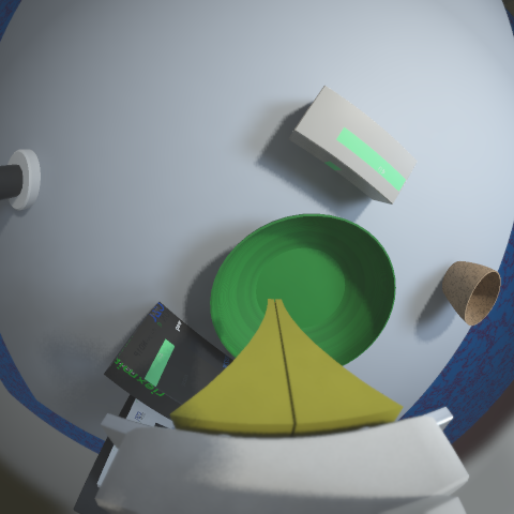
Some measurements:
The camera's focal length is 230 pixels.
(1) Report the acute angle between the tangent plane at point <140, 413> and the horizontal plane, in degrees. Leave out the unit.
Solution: 90
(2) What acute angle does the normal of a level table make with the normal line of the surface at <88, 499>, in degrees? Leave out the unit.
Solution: 80
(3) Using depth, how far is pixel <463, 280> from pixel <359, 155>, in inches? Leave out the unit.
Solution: 7.9
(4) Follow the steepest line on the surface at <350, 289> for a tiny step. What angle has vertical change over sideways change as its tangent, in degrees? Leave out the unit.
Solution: 28
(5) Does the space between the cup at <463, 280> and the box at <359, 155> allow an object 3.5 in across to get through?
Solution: yes
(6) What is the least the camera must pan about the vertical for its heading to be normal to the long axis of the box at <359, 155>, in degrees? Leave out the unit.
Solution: 31
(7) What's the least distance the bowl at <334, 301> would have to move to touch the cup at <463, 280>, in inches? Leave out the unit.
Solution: 4.2
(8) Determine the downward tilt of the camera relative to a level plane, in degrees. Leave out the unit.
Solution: 71
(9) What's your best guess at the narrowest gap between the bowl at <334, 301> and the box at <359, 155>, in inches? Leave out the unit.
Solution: 1.3
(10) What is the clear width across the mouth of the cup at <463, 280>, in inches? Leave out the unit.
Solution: 2.9
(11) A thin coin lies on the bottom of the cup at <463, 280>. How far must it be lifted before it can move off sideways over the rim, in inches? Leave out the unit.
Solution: 2.3
